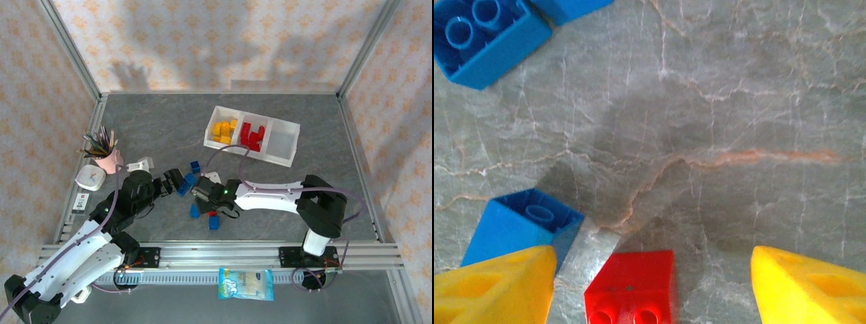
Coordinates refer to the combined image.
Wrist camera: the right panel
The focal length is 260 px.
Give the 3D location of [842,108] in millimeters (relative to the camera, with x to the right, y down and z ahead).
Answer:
(86, -23, 118)

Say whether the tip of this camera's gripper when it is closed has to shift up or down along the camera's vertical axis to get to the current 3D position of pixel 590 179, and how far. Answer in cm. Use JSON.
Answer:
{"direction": "up", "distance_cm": 2.5}

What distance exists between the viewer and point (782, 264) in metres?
0.076

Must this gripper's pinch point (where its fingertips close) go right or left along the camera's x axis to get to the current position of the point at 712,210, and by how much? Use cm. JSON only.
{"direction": "right", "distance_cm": 2.8}

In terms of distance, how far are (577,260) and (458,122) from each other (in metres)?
0.098

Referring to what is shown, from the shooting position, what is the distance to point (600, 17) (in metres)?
0.130

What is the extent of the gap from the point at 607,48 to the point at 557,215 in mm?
85

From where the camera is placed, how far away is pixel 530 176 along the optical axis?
137 mm

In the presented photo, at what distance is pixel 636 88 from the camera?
0.423 feet

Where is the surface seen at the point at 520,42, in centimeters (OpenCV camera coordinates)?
(-6.0, -5.4, 11.9)

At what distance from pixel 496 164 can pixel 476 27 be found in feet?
0.217

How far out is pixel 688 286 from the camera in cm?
12.9

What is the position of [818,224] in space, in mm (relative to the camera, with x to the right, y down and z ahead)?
(77, 30, 121)

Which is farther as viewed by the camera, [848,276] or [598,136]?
[598,136]

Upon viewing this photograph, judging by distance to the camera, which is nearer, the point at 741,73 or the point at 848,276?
the point at 848,276

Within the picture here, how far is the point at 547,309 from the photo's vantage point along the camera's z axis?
0.088 meters

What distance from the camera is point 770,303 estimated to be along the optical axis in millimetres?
80

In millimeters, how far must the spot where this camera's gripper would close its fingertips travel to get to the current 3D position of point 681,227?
38

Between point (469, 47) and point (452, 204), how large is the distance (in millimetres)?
84

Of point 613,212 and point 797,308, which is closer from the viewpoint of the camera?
point 797,308

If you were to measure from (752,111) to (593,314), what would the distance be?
0.106 metres

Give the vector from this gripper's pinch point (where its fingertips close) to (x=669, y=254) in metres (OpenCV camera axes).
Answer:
(0.008, 0.010, 0.032)

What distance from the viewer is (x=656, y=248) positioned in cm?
13.0

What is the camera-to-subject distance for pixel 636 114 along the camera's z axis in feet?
0.424

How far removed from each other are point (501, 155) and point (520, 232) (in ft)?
0.173
